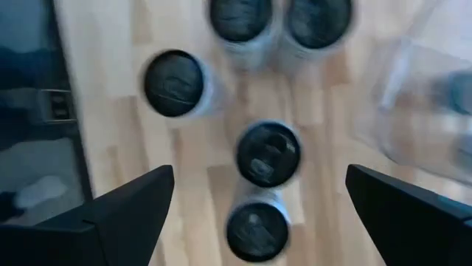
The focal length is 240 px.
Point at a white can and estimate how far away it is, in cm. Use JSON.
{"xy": [258, 222], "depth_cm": 19.7}
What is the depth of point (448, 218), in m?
0.060
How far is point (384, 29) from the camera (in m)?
0.321
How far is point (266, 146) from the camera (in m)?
0.191
